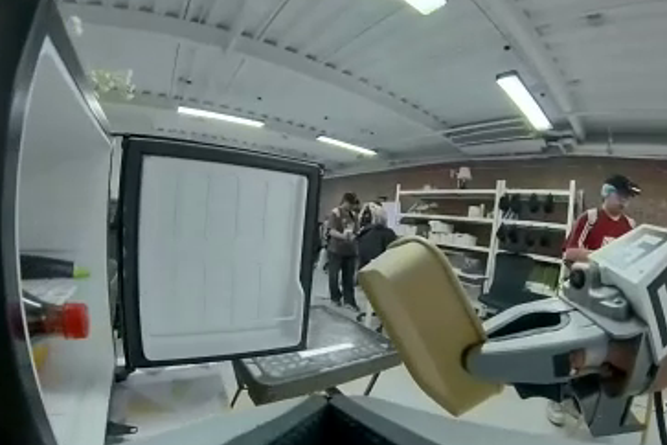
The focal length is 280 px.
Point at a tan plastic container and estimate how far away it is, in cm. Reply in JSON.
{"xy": [423, 308], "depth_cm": 20.1}
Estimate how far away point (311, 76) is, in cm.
271.7
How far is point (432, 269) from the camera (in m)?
0.198
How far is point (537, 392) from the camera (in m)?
0.199
